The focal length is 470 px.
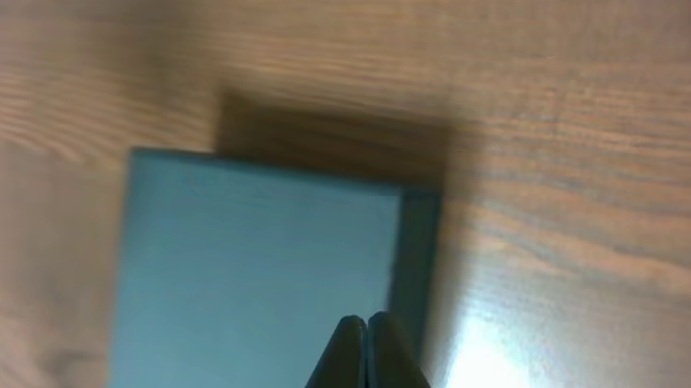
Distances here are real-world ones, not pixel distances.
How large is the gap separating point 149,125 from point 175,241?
169 mm

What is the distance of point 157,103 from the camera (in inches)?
16.77

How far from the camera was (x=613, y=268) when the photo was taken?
0.877 ft

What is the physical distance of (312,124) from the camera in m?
0.354

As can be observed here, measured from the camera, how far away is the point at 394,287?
250mm

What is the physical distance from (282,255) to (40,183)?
0.377 metres

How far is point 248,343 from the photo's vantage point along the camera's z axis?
28.4 cm

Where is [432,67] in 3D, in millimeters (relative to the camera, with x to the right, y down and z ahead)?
(58, -85, 311)

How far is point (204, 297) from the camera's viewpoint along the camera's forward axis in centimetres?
29.8

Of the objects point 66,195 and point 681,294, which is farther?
point 66,195

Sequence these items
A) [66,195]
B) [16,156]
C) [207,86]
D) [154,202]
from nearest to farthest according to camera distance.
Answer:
[154,202]
[207,86]
[66,195]
[16,156]

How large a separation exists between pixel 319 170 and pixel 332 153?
17mm

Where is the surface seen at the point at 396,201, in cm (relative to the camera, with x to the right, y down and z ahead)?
(2.6, 0.4, 24.0)

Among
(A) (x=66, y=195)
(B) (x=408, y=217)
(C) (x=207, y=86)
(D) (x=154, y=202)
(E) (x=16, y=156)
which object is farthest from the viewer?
(E) (x=16, y=156)

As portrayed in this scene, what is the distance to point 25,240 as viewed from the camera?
52.2 centimetres

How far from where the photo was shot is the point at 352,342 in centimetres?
8.2

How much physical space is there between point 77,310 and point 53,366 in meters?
0.077

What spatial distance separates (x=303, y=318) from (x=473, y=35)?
204 mm

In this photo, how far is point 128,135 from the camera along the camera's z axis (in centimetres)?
44.4

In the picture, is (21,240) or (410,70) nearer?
(410,70)

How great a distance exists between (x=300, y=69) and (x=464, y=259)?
0.184m

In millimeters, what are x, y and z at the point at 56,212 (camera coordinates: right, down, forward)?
(-301, 19, 497)

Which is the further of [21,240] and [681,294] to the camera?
[21,240]
